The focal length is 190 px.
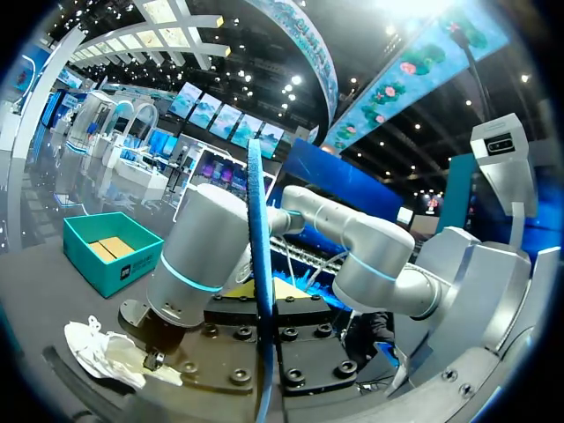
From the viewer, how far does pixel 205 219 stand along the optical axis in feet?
0.636

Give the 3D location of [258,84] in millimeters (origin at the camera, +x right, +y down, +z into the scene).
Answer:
(-556, -4161, 5100)

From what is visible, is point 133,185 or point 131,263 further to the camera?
point 133,185

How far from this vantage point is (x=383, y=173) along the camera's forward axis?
6.628 meters

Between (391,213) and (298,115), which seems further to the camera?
(298,115)

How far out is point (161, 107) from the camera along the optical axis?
18.008 feet

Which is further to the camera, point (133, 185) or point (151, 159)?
point (151, 159)

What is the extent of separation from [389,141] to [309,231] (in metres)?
4.964

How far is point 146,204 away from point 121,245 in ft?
12.103

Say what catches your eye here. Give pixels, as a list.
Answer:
- insole (257, 203)

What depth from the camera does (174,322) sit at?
0.610ft

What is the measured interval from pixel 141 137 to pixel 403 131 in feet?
26.441

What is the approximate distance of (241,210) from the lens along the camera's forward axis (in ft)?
0.700

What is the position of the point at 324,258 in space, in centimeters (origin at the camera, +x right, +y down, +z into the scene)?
(68.8, 66.9, 249.5)

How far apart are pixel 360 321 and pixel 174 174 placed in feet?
21.656

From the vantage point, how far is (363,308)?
295 mm

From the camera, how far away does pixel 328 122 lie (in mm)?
5352

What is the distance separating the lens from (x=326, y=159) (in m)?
2.276
